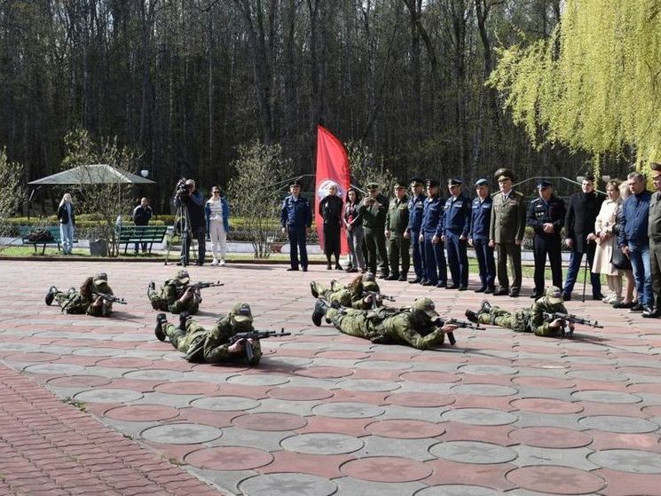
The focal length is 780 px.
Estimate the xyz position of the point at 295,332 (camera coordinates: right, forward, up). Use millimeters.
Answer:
(-365, 8031, -867)

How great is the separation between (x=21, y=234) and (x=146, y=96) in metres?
22.8

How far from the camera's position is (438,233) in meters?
12.4

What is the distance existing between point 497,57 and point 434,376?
39.8 meters

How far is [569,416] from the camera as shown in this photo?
489 centimetres

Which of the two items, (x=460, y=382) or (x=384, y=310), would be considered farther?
(x=384, y=310)

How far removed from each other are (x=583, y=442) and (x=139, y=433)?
8.26 feet

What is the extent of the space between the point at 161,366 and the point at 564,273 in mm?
11275

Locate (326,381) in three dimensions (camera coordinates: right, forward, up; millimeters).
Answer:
(-26, 5816, -998)

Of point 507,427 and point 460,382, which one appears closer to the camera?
point 507,427

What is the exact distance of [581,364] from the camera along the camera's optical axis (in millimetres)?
6503

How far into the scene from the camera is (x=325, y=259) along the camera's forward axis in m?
18.3

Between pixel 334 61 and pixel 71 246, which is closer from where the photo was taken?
pixel 71 246

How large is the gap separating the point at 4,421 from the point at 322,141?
1326 centimetres

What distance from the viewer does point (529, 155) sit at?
139 feet

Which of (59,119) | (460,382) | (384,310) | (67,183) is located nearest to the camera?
(460,382)

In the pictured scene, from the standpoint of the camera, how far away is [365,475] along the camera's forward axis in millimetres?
3851

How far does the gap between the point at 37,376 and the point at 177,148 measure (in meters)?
47.0

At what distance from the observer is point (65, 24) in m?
48.3

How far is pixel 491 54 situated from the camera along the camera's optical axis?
139ft

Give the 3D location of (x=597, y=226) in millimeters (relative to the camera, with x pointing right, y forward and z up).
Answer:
(3690, 10787, 294)

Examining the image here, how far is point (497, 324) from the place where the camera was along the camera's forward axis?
840cm

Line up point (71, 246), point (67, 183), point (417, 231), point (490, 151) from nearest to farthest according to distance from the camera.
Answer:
point (417, 231) → point (71, 246) → point (67, 183) → point (490, 151)
